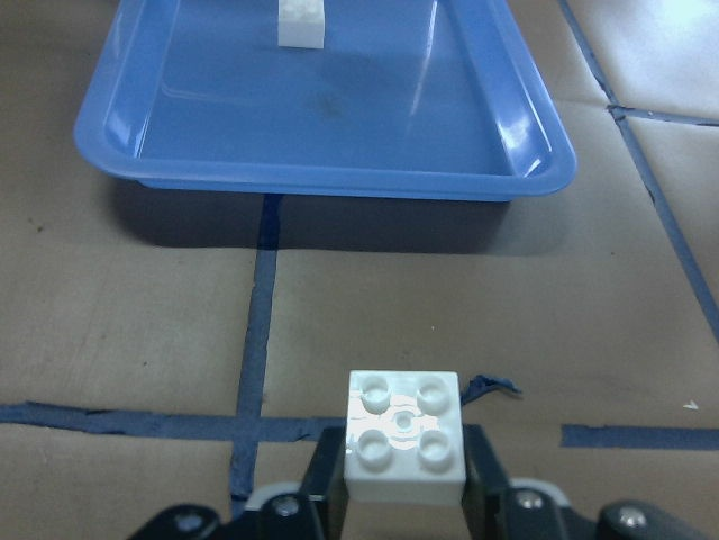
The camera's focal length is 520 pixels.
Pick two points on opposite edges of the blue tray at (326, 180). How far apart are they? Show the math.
True size ~ 26.5 cm
Edges: (84, 100), (551, 100)
Apparent size = 551 - 84 = 467 px
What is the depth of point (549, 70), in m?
0.405
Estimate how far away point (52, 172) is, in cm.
27.5
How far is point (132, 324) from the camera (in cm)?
22.9
